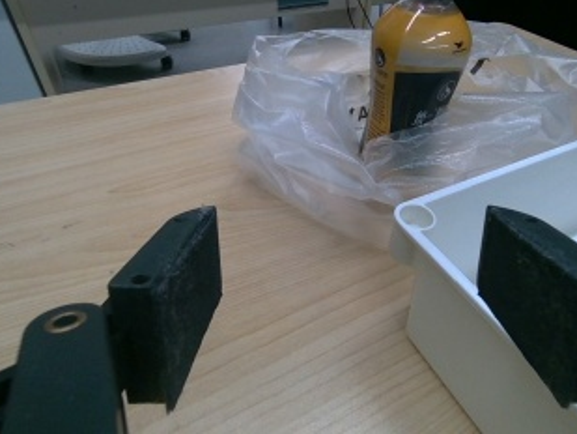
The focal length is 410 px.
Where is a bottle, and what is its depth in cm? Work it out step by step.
Position in the image: (422, 40)
Edges: (373, 62), (460, 71)
Span in the image = sqrt((460 - 373)^2 + (71 - 62)^2) = 87 px
Physical span: about 5.0 cm
Distance = focal length * physical span / span in the image = 410 * 5.0 / 87 = 23.6 cm
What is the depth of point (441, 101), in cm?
24.6
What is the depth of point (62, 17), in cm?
117.7
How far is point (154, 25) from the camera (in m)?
1.308
